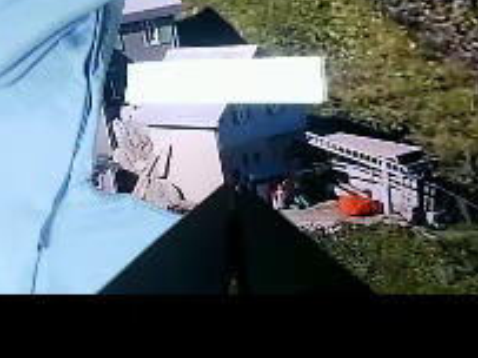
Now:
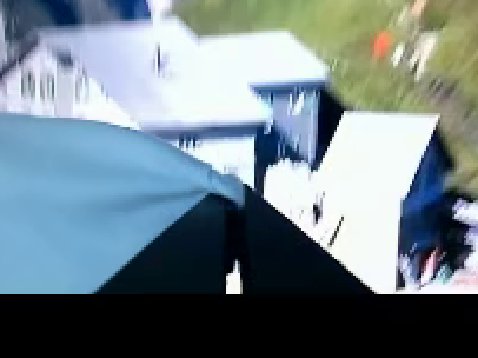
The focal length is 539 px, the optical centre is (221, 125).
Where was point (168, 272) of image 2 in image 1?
on the gripper
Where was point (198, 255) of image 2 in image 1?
on the gripper
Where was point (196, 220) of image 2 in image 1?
on the gripper
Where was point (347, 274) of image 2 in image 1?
on the gripper
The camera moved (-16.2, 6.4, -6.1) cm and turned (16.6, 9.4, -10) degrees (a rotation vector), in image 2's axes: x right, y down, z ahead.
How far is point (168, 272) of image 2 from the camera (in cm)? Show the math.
Match in image 1: it moves with the camera, so can't triangulate
Depth by eye ≈ 10.4 cm
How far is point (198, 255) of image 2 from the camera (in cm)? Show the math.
Match in image 1: it moves with the camera, so can't triangulate
Depth by eye ≈ 11.2 cm
